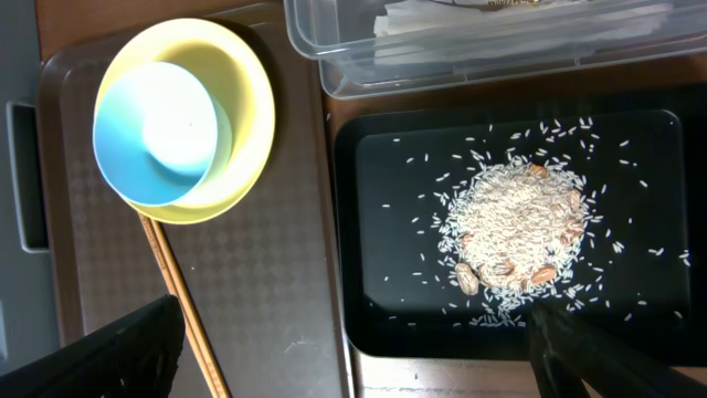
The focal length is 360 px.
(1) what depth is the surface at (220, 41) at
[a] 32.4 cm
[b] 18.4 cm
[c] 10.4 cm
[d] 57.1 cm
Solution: [a]
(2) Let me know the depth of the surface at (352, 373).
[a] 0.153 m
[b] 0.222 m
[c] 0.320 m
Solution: [c]
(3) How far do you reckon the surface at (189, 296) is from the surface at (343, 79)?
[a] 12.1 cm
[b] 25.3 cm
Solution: [b]
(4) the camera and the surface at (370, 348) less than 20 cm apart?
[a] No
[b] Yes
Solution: [a]
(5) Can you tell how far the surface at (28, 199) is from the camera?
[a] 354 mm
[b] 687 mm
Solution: [a]
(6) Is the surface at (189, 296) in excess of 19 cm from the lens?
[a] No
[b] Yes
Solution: [b]
